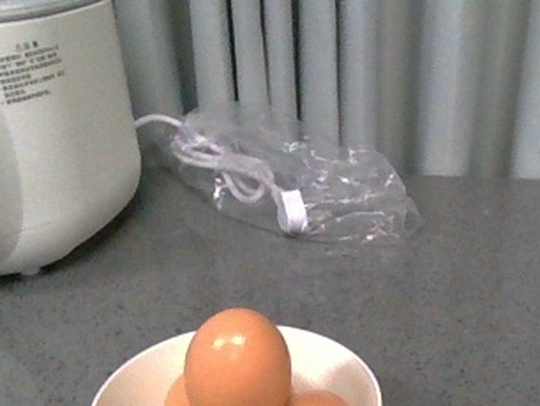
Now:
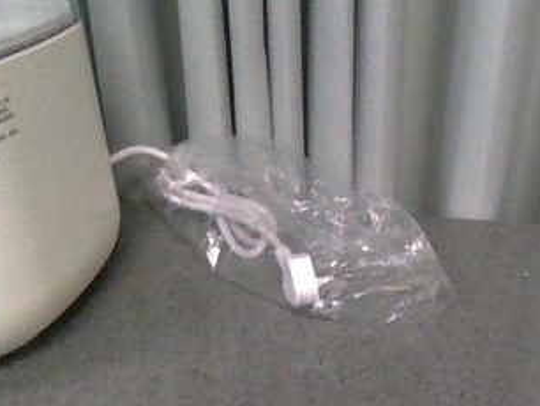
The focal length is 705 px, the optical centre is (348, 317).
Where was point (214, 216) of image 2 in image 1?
[219, 171]
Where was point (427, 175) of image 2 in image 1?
[406, 140]
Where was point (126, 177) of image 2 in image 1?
[145, 143]
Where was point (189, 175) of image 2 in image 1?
[199, 139]
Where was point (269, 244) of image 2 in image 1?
[266, 189]
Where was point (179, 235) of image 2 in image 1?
[190, 187]
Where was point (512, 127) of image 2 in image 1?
[476, 94]
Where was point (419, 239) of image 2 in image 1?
[392, 176]
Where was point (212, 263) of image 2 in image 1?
[218, 206]
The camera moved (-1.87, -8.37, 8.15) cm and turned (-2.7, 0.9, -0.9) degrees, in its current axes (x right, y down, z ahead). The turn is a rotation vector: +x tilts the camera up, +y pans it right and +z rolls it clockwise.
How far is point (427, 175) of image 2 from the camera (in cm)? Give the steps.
In image 1: (406, 140)
Lens distortion: small
Corrected for the turn = (406, 140) rotated by (2.7, -0.9, 0.9) degrees = (399, 105)
Shift in y = 105 - 175 = -70 px
Pixels from centre = 105 - 317 = -212 px
Depth = (focal length · move down - pixels from centre · move ahead) / shift = (705 · (-8.37) - (-212) · 8.15) / (-70) = (-5900.85 - (-1727.8)) / (-70) = -4173.05 / (-70) = 59.6 cm
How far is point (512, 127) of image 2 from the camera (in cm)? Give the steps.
In image 1: (476, 94)
Lens distortion: small
Corrected for the turn = (476, 94) rotated by (2.7, -0.9, 0.9) degrees = (470, 60)
Shift in y = 60 - 127 = -67 px
Pixels from centre = 60 - 317 = -257 px
Depth = (focal length · move down - pixels from centre · move ahead) / shift = (705 · (-8.37) - (-257) · 8.15) / (-67) = (-5900.85 - (-2094.55)) / (-67) = -3806.3 / (-67) = 56.8 cm
